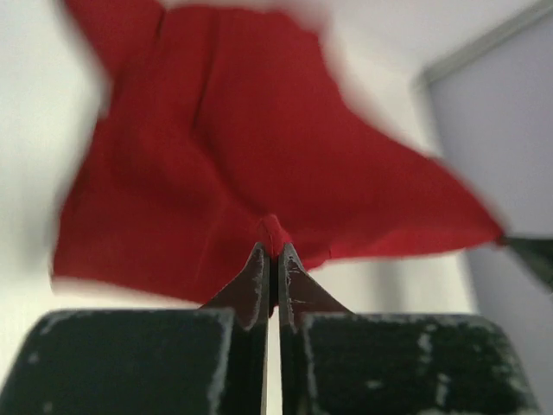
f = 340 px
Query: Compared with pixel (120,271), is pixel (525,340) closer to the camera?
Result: no
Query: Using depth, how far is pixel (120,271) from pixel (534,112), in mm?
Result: About 848 millimeters apart.
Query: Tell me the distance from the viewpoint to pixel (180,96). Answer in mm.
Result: Approximately 386 millimeters.
